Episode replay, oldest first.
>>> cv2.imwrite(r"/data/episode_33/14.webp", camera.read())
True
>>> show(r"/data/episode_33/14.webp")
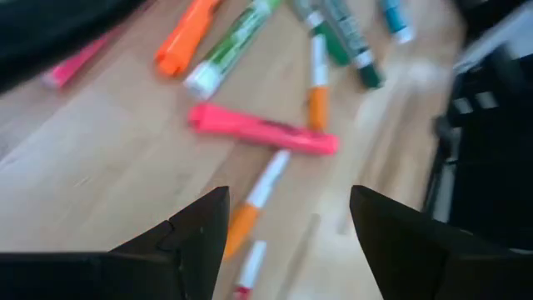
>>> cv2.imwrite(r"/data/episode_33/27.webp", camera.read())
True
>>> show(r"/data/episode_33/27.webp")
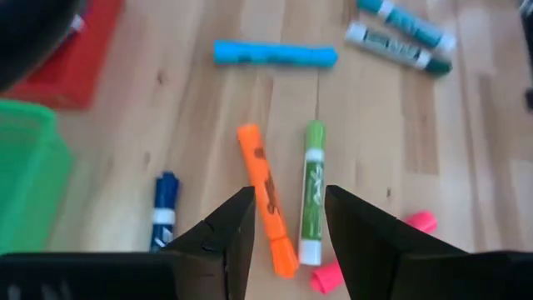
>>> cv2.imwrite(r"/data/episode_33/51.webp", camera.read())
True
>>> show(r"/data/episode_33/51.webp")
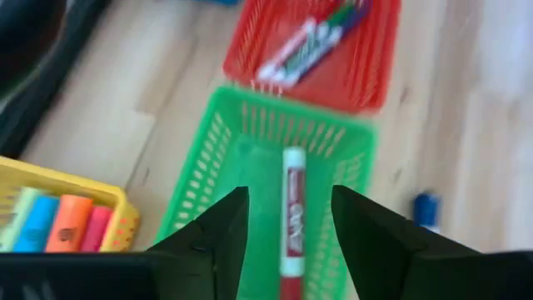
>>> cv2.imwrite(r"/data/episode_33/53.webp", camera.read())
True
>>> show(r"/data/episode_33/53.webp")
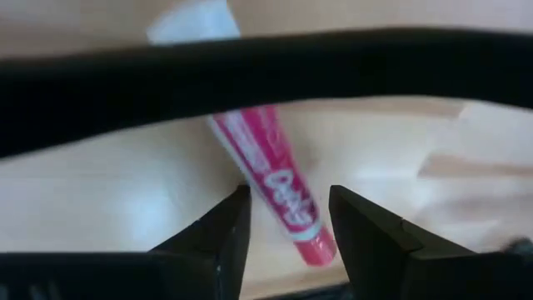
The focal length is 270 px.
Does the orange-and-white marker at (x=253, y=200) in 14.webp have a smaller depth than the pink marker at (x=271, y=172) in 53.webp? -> nope
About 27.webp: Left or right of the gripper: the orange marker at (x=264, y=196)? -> left
